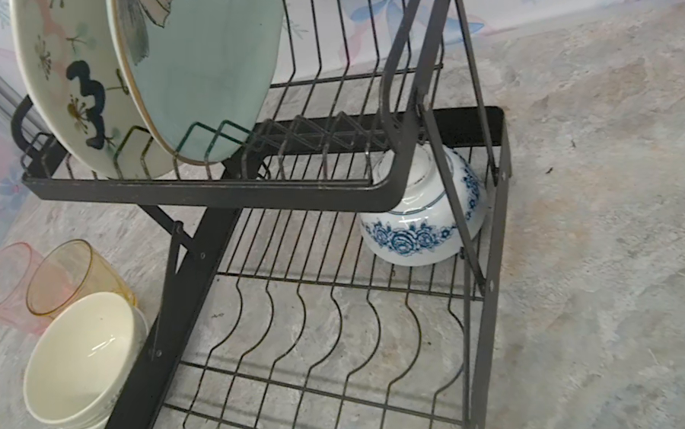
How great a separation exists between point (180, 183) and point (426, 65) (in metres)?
0.140

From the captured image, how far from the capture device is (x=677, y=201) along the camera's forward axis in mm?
430

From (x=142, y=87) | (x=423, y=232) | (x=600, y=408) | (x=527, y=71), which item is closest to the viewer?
(x=142, y=87)

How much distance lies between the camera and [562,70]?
21.37 inches

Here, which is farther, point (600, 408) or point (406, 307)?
point (406, 307)

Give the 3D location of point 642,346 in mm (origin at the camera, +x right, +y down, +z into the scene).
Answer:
(208, 85, 384)

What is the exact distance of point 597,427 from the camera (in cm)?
36.7

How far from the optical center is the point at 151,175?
0.295m

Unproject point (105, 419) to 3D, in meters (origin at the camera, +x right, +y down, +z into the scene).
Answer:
(-0.212, 0.169, 0.453)

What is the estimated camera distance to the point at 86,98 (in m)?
0.256

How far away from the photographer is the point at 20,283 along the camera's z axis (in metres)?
0.535

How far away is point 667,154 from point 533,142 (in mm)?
108

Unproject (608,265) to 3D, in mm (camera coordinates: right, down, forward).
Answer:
(205, 36, 421)

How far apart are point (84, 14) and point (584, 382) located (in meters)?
0.390

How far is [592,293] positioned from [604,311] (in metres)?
0.015

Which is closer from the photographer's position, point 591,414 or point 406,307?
point 591,414

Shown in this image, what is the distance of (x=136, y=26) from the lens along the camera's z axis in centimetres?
22.5

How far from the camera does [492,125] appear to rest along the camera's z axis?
458 millimetres

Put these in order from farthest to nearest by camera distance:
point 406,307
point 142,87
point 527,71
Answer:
1. point 527,71
2. point 406,307
3. point 142,87

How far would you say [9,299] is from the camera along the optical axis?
0.529 m

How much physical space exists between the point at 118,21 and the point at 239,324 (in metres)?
0.362

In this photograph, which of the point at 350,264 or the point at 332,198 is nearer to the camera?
the point at 332,198
